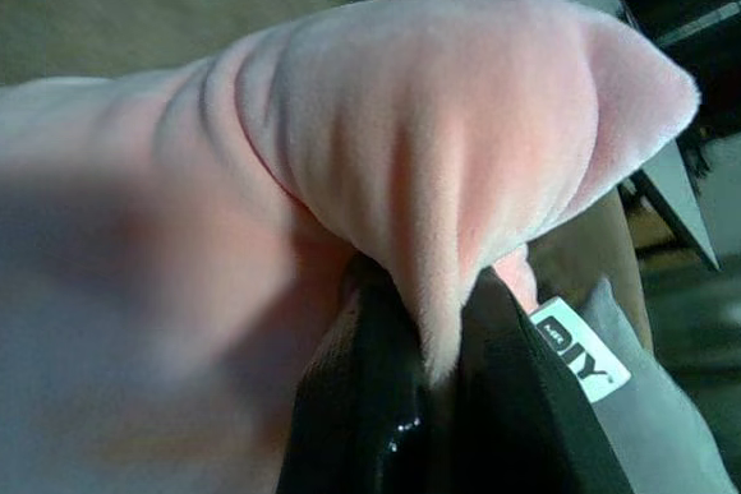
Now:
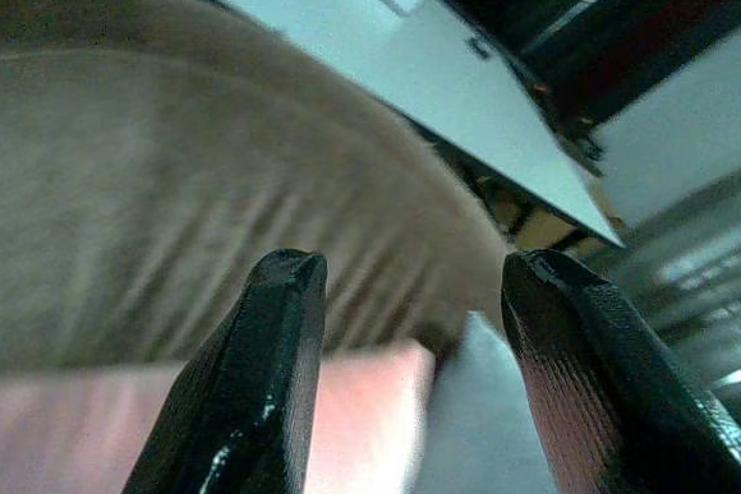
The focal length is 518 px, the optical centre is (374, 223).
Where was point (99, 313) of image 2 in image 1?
hidden
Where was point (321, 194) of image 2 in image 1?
hidden
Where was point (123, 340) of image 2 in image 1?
hidden
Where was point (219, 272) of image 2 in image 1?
hidden
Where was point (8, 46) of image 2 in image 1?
out of view
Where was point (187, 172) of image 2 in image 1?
hidden
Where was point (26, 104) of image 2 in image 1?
out of view
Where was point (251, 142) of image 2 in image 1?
hidden
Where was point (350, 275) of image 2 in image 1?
hidden
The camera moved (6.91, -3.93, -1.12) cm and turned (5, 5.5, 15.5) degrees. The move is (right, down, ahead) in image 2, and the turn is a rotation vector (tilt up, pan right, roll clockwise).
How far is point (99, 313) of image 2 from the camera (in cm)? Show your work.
Same point in image 1: hidden, so can't triangulate
Depth ≈ 40.7 cm
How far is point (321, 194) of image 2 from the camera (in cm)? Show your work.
Same point in image 1: hidden, so can't triangulate
Depth ≈ 46.1 cm
